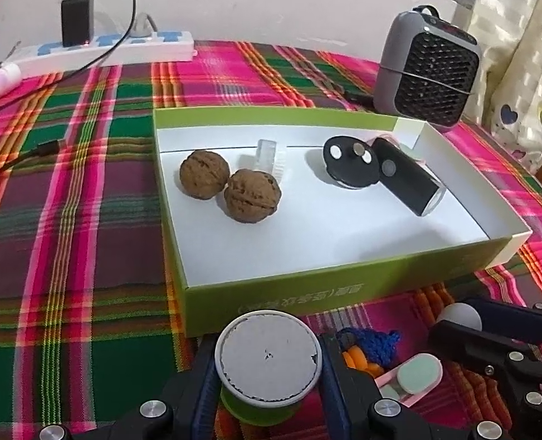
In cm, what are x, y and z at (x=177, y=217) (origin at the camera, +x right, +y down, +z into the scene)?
(-5.2, -0.2, 18.7)

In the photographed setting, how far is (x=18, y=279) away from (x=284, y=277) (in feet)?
0.441

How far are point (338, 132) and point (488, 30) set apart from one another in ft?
2.090

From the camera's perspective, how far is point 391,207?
0.236 metres

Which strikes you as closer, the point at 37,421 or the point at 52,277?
the point at 37,421

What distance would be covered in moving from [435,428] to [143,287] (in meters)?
0.135

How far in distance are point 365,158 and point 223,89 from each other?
16.9 centimetres

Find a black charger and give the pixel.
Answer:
(76,20)

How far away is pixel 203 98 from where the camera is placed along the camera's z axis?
309 millimetres

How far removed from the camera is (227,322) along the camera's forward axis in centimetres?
13.6

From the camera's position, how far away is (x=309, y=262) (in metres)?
0.182

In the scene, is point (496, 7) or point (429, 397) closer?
point (429, 397)

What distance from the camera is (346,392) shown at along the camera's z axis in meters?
0.080

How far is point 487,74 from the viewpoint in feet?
2.118

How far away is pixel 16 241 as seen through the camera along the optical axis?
0.507 feet

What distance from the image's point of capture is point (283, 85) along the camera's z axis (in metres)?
0.374

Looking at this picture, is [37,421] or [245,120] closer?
[37,421]

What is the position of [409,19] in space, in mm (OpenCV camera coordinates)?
(139, -210, 288)

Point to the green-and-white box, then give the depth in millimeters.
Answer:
(325, 278), 136 millimeters
